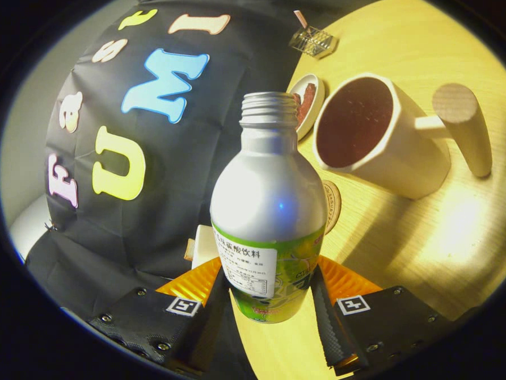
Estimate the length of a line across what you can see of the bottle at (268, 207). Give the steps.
Actual size ≈ 5.7 cm
Edges: (210, 207), (327, 207)
Size in the image = 327 - 210 = 117 px
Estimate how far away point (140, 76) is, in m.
0.463
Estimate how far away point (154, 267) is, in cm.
69.7
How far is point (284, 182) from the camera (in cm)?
7.9
